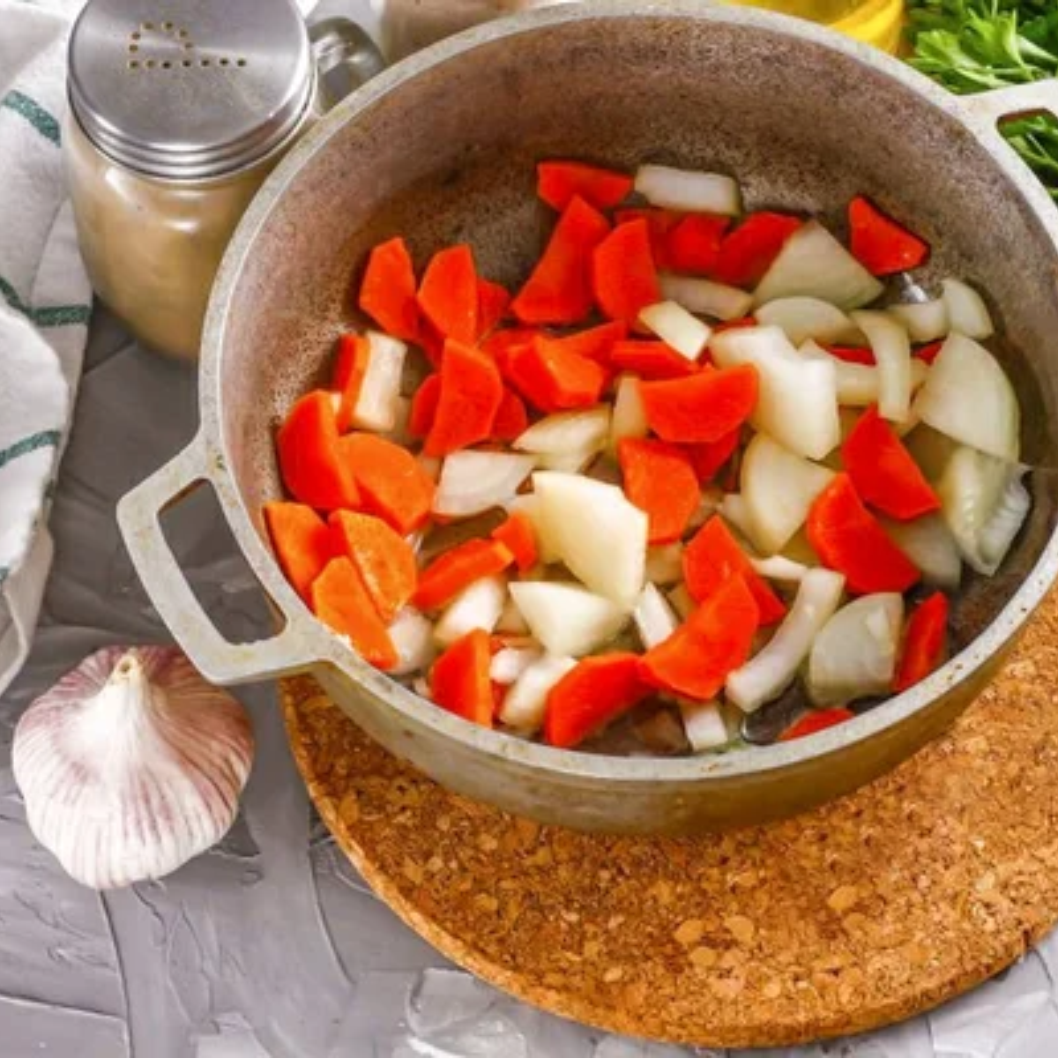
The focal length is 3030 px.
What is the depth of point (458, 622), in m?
0.711
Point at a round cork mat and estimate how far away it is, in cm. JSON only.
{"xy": [821, 871], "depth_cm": 70.1}
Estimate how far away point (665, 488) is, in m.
0.727
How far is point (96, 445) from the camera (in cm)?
78.3
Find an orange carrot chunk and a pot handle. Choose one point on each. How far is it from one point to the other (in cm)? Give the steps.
Orange carrot chunk: at (707, 644), depth ≈ 70.1 cm
Pot handle: at (178, 588), depth ≈ 64.9 cm
Difference in the image plane ≈ 11.4 cm
Depth difference = 70.1 - 64.9 = 5.2 cm
Total distance = √(difference in the image plane² + depth difference²) = √(11.4² + 5.2²) = 12.5 cm
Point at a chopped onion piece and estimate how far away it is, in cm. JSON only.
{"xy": [786, 641], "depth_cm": 71.0}
